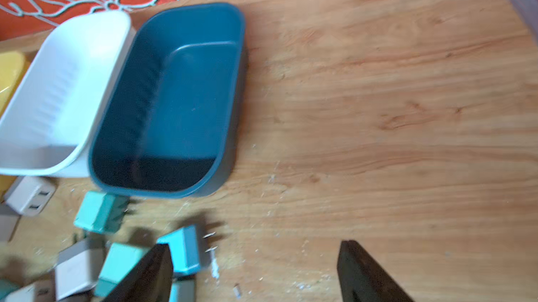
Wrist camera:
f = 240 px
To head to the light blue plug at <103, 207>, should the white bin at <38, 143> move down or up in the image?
Down
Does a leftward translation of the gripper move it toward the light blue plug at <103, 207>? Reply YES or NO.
YES
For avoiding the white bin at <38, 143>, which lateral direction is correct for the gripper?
Right
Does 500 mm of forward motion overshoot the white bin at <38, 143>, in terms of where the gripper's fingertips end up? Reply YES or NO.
YES
